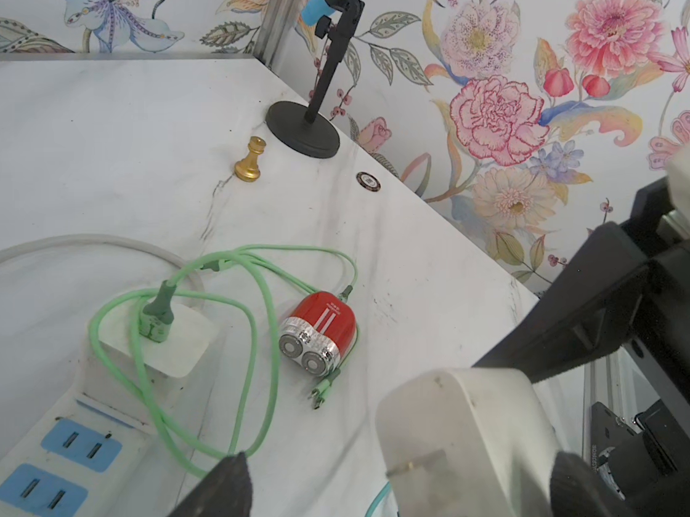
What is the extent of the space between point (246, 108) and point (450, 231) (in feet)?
1.134

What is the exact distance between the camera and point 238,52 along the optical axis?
76.8 cm

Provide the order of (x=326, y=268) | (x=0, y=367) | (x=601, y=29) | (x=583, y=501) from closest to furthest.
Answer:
(x=583, y=501)
(x=0, y=367)
(x=326, y=268)
(x=601, y=29)

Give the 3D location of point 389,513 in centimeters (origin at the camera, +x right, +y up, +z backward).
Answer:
(3.5, -17.6, -30.9)

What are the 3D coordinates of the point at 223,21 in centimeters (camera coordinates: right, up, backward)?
(-19.1, 36.1, -69.7)

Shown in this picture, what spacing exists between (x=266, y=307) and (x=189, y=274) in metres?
0.068

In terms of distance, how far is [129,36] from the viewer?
58.8 centimetres

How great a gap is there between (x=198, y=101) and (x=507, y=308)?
49.0 cm

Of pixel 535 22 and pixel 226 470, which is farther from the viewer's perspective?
pixel 535 22

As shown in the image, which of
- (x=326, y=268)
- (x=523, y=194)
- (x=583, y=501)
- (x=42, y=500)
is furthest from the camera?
(x=523, y=194)

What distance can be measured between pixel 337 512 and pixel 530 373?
0.222 meters

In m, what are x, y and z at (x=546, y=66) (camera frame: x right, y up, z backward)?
(0.303, 0.272, -0.579)

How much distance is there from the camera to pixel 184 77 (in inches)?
23.07

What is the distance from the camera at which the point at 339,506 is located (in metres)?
0.299

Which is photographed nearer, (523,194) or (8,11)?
(8,11)

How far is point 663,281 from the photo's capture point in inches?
4.36

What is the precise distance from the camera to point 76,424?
24.5cm

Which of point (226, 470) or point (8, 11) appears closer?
point (226, 470)

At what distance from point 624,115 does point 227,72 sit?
59.4cm

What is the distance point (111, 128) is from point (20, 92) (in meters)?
0.075

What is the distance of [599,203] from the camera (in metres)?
0.606

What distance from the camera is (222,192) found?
467mm

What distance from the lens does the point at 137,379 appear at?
0.224 m
